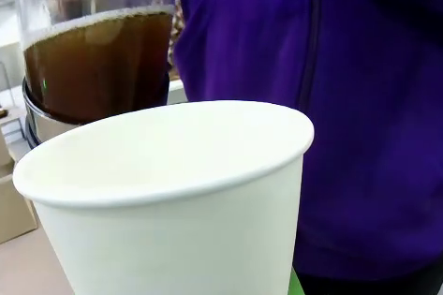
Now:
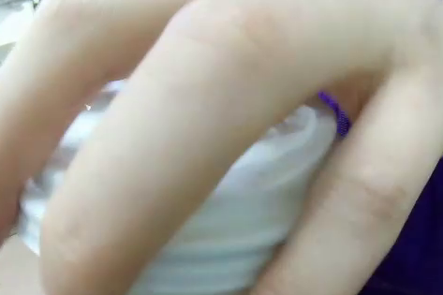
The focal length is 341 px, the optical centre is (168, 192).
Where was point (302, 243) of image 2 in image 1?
moved
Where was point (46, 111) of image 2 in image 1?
moved
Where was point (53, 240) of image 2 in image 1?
moved
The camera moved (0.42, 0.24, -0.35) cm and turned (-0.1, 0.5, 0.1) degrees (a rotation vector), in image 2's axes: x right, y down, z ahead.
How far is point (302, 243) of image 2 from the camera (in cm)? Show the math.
In image 1: it moved, so can't triangulate
Depth ≈ 6.1 cm
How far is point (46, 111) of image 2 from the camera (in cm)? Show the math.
In image 1: it moved, so can't triangulate
Depth ≈ 6.2 cm
